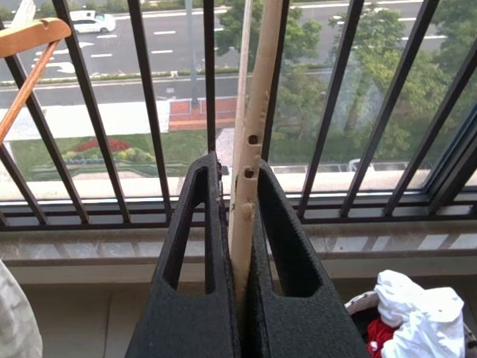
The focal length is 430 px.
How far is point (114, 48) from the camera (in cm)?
85.7
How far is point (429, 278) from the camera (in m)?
1.485
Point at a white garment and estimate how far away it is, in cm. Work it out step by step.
Pixel: (423, 353)
Opposite edges: (394, 334), (464, 331)
Apparent size = sqrt((464 - 394)^2 + (334 - 331)^2) = 70 px
Physical size: about 15.5 cm
Depth = focal length * physical size / apparent size = 430 * 15.5 / 70 = 95.2 cm
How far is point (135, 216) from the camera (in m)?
1.348
